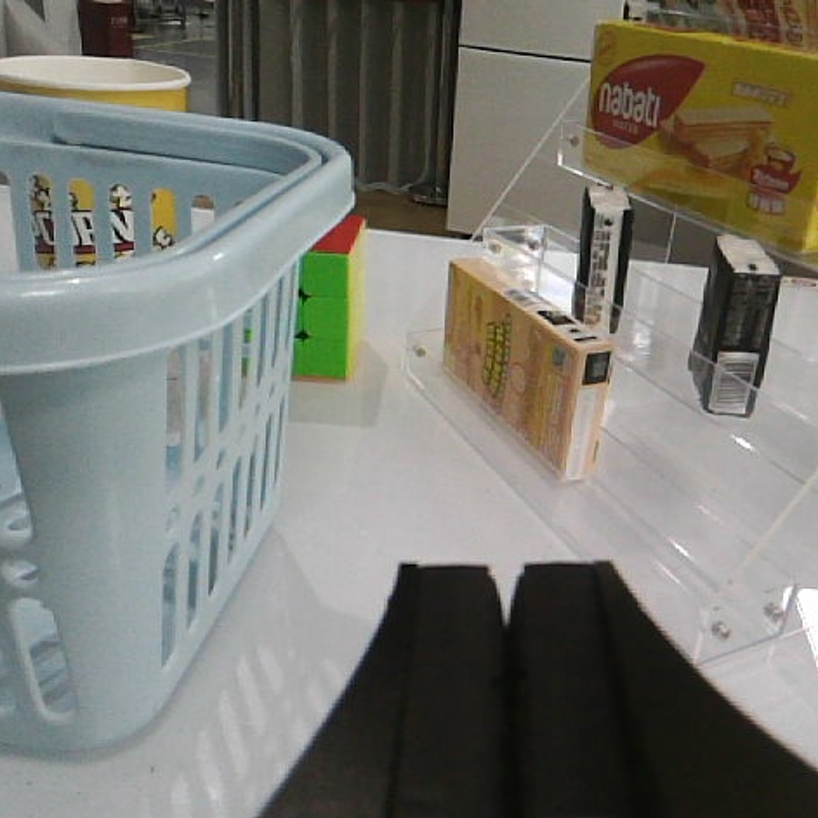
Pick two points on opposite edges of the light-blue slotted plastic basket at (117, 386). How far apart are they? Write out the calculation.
True size ≈ 25.4 cm
Edges: (146, 110), (146, 721)
Size in the image = 721 - 110 = 611 px
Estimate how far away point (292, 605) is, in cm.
37.8
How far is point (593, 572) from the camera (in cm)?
11.1
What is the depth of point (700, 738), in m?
0.079
